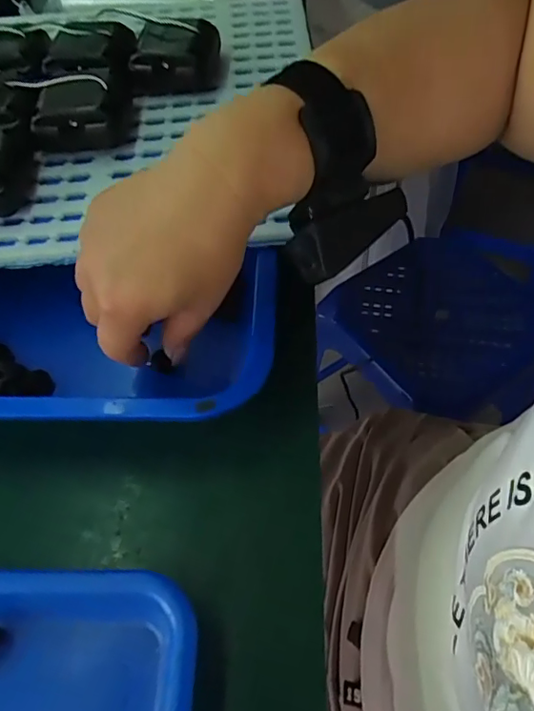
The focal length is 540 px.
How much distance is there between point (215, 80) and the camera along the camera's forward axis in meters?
0.43

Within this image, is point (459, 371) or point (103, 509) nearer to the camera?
point (103, 509)

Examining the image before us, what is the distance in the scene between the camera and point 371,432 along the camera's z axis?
1.735ft

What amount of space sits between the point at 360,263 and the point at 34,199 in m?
0.53

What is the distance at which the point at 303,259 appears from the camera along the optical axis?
0.28m

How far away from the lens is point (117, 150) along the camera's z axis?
15.42 inches

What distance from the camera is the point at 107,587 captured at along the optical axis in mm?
251

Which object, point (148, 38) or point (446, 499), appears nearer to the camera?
point (446, 499)

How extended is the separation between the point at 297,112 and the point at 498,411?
1.840ft

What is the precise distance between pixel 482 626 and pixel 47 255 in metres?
0.31

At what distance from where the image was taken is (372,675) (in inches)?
13.47

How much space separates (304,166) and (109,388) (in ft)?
0.63

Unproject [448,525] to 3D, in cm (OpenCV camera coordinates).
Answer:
(10.6, 10.0, 31.4)

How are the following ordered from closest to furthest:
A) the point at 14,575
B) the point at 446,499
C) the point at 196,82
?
the point at 14,575 < the point at 446,499 < the point at 196,82

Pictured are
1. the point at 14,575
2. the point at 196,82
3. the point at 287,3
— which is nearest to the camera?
the point at 14,575

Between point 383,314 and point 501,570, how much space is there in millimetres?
582

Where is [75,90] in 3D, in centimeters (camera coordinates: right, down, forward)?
(-13.8, -19.2, 38.7)

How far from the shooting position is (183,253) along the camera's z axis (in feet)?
0.80

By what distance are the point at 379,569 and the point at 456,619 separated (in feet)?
0.40

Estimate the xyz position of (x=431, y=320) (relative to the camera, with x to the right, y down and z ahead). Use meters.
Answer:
(0.235, -0.050, 0.766)

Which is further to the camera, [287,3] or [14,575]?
[287,3]

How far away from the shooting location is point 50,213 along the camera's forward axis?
0.36 metres

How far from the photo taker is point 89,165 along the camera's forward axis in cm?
38.5
